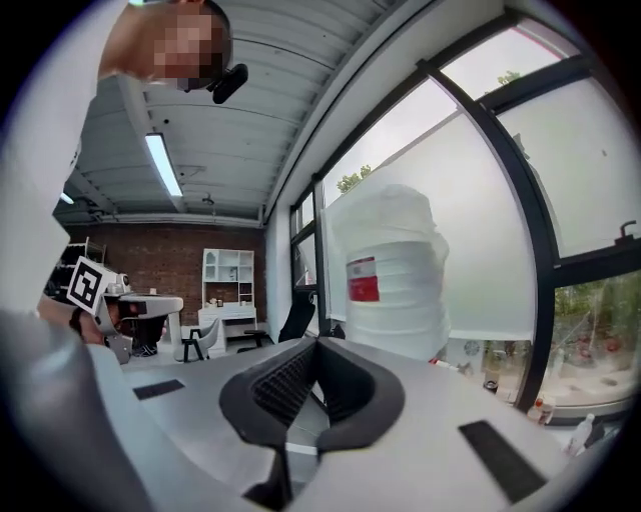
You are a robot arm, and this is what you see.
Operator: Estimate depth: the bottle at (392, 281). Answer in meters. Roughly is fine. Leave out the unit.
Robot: 0.3
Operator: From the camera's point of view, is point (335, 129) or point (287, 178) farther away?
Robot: point (287, 178)
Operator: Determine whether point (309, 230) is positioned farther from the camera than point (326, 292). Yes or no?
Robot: Yes
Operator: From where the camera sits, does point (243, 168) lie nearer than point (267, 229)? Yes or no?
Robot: Yes
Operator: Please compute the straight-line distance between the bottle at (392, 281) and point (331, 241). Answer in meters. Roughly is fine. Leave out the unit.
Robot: 1.4
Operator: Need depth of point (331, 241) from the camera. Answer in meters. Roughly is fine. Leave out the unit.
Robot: 1.7
